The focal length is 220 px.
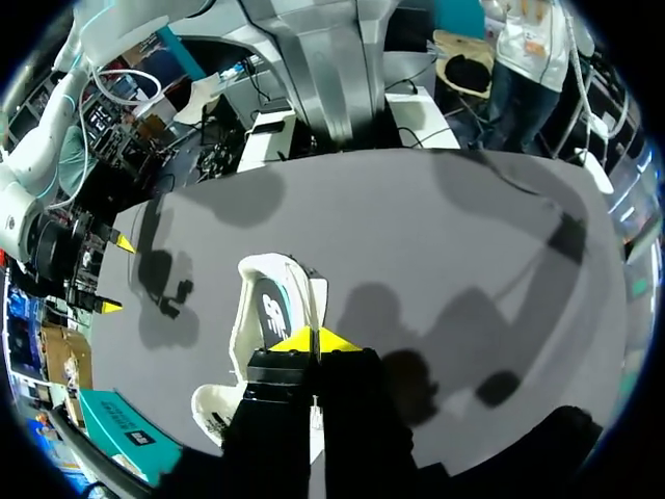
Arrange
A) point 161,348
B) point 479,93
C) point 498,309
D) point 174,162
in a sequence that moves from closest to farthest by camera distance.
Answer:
point 498,309
point 161,348
point 479,93
point 174,162

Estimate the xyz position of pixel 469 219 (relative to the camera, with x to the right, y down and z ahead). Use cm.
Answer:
(22.4, -4.5, 28.9)

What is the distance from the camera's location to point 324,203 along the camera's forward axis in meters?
0.36

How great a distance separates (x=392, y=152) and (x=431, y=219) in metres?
0.15

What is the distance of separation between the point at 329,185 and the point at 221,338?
315 millimetres

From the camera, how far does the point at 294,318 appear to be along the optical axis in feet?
0.71

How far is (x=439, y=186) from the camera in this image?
0.32 meters

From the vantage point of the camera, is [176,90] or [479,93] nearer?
[479,93]

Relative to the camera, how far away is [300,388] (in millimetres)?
68

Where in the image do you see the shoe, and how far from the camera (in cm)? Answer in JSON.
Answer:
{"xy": [272, 306], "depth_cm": 23.3}

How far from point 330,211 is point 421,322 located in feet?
0.71

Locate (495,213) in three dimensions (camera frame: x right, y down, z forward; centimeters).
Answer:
(28.0, -5.8, 28.1)

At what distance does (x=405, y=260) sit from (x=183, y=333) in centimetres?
40.4

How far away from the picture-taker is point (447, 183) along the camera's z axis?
32.0cm

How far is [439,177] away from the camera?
32.8 cm

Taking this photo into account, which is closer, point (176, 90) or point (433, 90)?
point (433, 90)

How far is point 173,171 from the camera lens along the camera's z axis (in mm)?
1880

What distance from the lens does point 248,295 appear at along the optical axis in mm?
240
